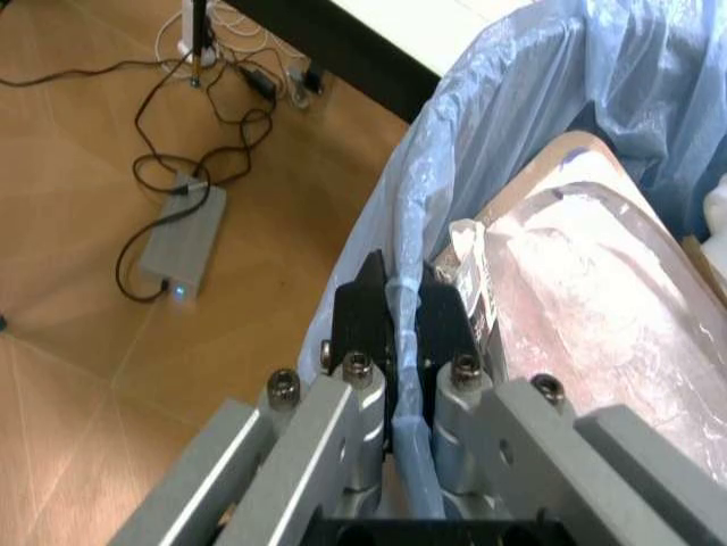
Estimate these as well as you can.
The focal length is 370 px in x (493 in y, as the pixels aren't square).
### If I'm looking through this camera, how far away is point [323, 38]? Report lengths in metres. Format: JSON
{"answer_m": 0.257}

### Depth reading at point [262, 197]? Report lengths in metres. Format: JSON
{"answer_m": 1.141}

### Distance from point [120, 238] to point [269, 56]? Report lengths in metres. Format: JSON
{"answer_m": 0.800}

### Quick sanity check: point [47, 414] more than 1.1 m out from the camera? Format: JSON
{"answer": false}

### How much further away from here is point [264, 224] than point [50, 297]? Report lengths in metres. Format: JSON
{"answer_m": 0.298}

